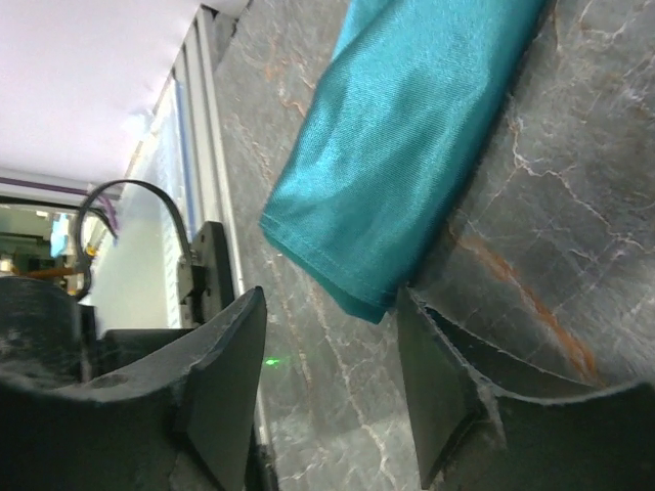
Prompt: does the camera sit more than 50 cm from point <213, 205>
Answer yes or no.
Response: No.

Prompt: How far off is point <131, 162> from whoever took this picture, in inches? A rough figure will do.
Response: About 21 in.

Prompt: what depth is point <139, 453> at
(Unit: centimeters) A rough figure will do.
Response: About 6 cm.

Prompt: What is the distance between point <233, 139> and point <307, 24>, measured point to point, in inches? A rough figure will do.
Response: About 4 in.

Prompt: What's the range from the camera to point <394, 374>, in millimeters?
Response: About 165 mm.

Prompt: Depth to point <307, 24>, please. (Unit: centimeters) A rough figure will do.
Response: About 24 cm.

